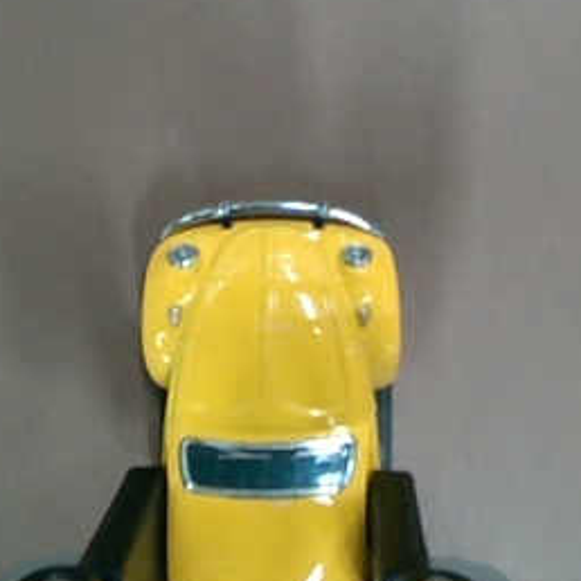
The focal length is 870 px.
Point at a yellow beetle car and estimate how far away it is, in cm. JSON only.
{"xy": [269, 296], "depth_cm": 14.6}
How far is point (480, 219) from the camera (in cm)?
17.4
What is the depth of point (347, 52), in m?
0.167
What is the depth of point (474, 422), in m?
0.180
